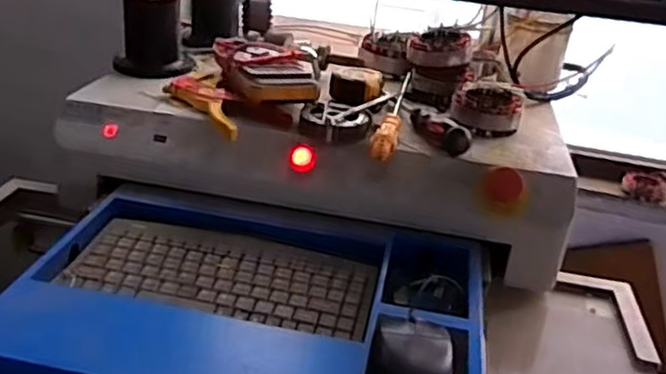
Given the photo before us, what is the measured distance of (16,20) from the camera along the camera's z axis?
5.713 ft

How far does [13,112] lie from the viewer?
1.780 meters

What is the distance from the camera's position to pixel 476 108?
811 millimetres

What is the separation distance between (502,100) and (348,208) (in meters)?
0.248

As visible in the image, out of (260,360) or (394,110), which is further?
(394,110)

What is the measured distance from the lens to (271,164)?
74.9 centimetres

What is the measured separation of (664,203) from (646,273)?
161mm

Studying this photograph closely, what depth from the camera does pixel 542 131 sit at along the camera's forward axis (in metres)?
0.839

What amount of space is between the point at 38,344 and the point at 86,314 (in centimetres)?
6.5

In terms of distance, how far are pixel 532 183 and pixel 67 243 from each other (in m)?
0.478

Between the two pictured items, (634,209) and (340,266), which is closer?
(340,266)

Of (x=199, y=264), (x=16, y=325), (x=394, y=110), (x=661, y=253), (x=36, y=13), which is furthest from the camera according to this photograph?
(x=36, y=13)

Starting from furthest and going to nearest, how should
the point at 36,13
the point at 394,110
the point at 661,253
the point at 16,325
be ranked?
the point at 36,13
the point at 661,253
the point at 394,110
the point at 16,325

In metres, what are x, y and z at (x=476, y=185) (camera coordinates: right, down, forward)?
(0.153, -0.001, 0.718)

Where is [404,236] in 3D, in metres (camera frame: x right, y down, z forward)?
(0.079, 0.055, 0.743)

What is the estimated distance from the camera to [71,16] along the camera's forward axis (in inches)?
67.36

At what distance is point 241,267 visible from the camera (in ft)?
2.229

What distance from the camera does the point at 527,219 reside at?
2.313ft

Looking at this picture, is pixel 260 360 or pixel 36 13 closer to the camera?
pixel 260 360

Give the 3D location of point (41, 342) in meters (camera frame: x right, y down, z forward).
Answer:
(-0.224, 0.120, 0.518)

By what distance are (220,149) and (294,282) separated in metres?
0.191

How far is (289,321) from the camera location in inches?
24.41

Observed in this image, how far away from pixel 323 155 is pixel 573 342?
0.333 metres
